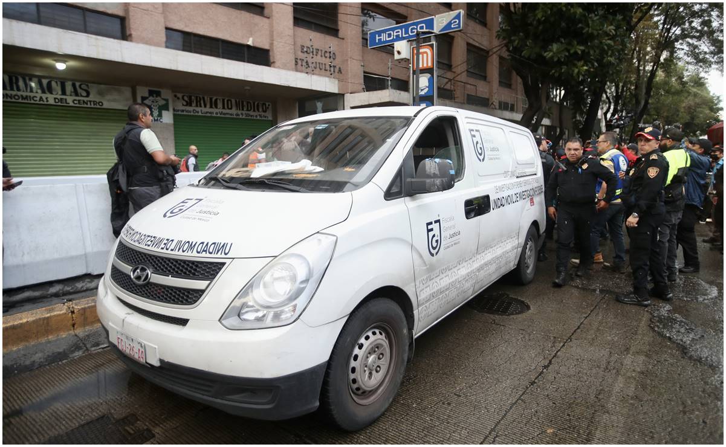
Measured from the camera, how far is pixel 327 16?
49.2 feet

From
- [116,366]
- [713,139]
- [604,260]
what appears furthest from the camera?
[713,139]

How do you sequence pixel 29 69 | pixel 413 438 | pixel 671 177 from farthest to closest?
pixel 29 69
pixel 671 177
pixel 413 438

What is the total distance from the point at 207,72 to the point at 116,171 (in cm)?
766

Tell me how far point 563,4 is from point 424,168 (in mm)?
13501

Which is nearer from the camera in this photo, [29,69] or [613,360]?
[613,360]

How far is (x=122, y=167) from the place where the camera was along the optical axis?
4422 mm

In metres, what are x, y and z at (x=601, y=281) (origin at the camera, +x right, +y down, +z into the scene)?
(3.04, 0.74, 5.58)

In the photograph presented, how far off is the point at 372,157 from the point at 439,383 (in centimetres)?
164

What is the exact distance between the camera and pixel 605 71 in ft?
48.9

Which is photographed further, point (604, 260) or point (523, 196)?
point (604, 260)

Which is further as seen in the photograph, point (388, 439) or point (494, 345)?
point (494, 345)

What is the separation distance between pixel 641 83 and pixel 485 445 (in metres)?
27.2

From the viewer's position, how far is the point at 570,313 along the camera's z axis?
443cm

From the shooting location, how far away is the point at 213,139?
1363cm

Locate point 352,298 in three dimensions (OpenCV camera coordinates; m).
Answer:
(-0.06, 0.40, 2.32)

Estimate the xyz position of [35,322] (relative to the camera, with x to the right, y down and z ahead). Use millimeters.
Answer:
(-2624, 793, 3512)

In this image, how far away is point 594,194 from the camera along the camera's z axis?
5.13 meters

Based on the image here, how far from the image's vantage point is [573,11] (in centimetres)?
1316

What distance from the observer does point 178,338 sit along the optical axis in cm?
214

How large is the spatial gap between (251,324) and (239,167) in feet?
5.43

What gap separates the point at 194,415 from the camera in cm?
270

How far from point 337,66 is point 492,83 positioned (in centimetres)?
1064
